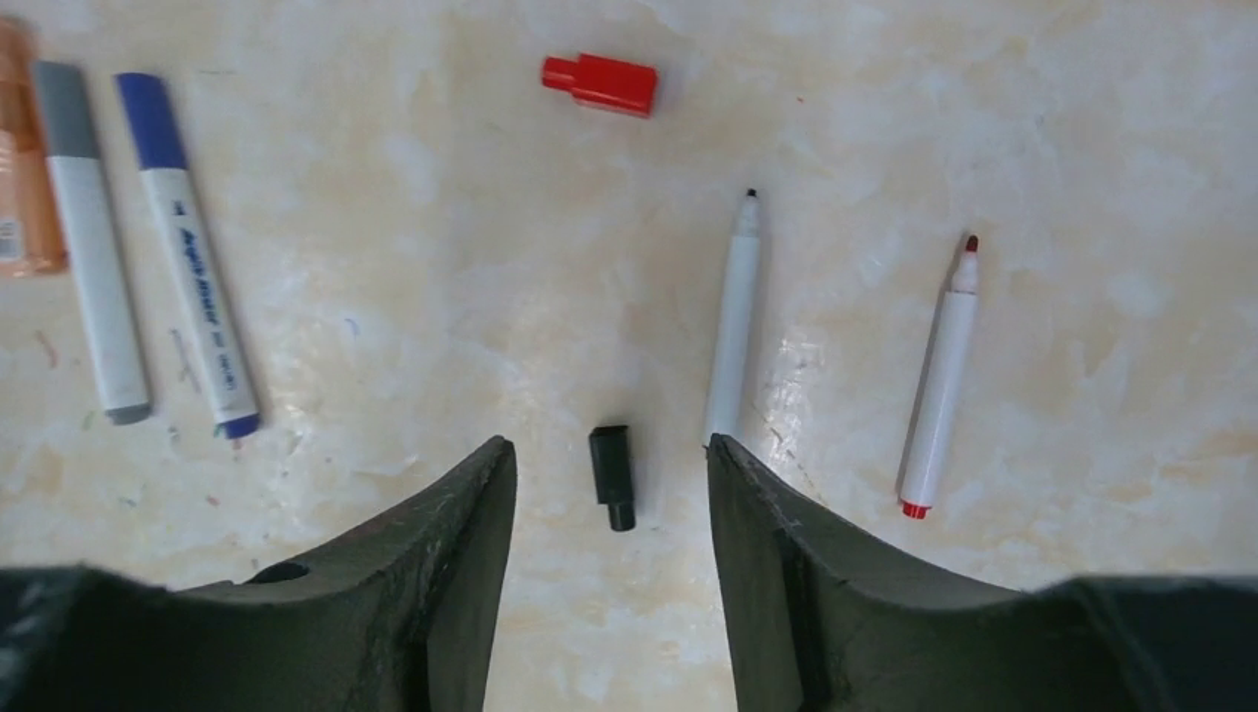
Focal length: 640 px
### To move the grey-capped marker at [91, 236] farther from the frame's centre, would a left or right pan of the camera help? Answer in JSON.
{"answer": "right"}

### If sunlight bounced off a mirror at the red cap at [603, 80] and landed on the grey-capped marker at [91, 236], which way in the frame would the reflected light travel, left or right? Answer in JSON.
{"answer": "left"}

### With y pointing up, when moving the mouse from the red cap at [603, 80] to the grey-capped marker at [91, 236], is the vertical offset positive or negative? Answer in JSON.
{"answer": "negative"}

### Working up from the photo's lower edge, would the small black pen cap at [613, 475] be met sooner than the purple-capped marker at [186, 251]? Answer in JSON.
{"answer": "yes"}

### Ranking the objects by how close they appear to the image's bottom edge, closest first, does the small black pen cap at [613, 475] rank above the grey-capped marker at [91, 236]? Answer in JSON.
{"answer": "yes"}

